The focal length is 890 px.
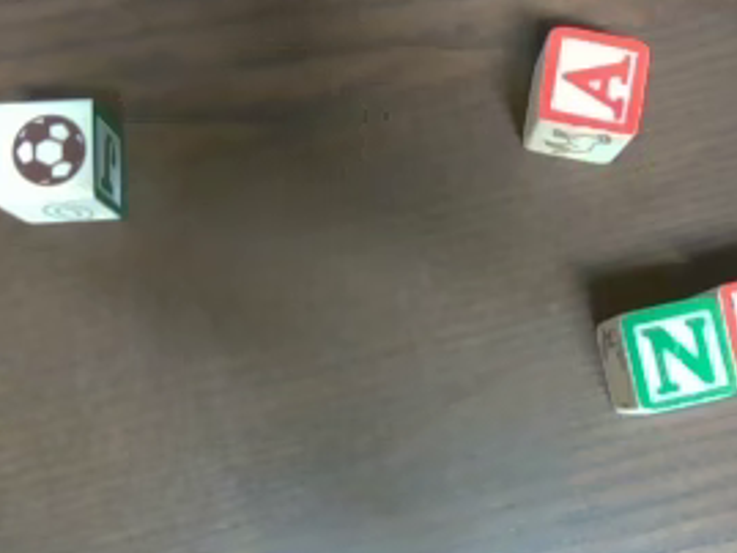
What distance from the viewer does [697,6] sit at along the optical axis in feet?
0.97

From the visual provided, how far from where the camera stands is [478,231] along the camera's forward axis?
28.5cm

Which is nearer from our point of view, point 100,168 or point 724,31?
point 100,168

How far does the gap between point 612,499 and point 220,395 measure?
12.6 centimetres

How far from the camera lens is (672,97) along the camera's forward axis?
0.29 meters

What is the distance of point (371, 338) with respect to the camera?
280 millimetres

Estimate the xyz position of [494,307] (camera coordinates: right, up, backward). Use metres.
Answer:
(0.040, -0.010, -0.281)

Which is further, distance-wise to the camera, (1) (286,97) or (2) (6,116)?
(1) (286,97)

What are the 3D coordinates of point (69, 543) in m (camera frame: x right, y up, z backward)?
(-0.092, -0.082, -0.272)

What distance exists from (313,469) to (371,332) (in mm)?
46

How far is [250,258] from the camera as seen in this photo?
0.936 feet

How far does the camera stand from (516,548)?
0.883 ft

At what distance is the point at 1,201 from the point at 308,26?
4.39 inches

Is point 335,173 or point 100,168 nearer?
point 100,168

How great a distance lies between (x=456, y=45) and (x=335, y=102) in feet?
0.14

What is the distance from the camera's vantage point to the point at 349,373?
27.9 cm

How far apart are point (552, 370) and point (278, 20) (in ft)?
0.47

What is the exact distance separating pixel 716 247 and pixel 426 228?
0.09 meters

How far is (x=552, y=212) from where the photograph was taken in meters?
0.29

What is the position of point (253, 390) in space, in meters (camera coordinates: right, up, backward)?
(-0.036, -0.036, -0.279)

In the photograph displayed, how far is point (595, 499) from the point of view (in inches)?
10.68
